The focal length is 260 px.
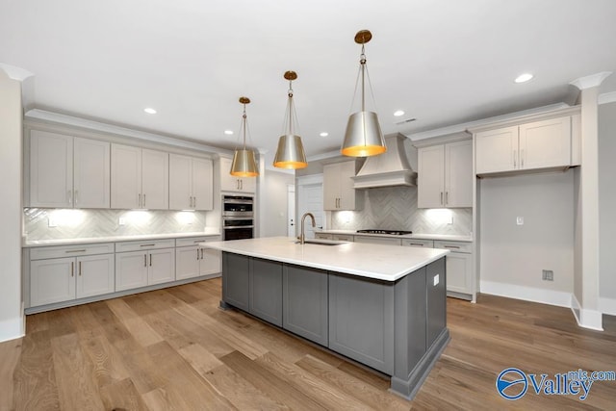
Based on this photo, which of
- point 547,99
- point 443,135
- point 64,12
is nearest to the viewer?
point 64,12

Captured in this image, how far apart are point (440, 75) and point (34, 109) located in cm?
502

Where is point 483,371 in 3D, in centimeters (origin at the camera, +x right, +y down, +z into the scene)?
(139, 131, 208)

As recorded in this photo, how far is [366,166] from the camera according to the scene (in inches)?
194

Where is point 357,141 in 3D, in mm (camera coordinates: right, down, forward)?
(375, -488, 1980)

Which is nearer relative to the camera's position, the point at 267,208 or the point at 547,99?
the point at 547,99

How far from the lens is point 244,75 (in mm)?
2688

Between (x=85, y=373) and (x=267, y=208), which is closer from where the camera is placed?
(x=85, y=373)

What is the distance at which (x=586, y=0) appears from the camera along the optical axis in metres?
1.75

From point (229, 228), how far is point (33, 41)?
11.9 ft

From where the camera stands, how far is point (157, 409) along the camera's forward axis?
1680 mm

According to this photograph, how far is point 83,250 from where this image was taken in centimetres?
358

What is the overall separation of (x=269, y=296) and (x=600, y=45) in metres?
3.75

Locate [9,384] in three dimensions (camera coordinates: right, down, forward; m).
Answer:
(-2.18, 1.31, 1.91)

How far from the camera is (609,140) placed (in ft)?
10.3

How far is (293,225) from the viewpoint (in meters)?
7.98

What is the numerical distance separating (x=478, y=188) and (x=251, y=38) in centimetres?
375

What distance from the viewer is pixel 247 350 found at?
238 cm

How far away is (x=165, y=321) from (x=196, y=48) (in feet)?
9.45

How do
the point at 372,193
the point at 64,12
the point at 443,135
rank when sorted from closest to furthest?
the point at 64,12, the point at 443,135, the point at 372,193

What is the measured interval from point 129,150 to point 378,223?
4.54m

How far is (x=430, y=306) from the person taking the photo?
2.22m

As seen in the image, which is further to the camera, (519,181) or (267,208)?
(267,208)
